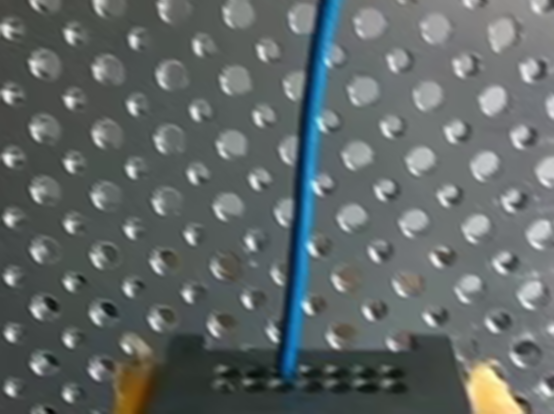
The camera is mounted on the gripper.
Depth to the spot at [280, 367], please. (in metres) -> The distance between the lens and the spot at [280, 367] is 0.131 meters.
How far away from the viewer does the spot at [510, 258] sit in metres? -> The camera's distance to the spot at [510, 258] comes out to 0.294 meters.
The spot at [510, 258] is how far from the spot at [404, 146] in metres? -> Straight-line distance, the spot at [404, 146] to the spot at [510, 258]: 0.051 meters.
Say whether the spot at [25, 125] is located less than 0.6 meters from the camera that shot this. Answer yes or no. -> yes
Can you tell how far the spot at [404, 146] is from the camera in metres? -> The depth of the spot at [404, 146] is 0.285 meters.
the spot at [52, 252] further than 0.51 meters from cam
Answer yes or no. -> no
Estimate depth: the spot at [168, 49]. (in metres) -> The z-distance from the camera to the spot at [168, 49] is 0.287 meters.
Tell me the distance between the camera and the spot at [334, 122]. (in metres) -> The camera sees the spot at [334, 122] at a depth of 0.288 meters.
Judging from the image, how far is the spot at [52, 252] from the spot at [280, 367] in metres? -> The vector from the spot at [52, 252] to the spot at [280, 367] has a length of 0.189 meters.
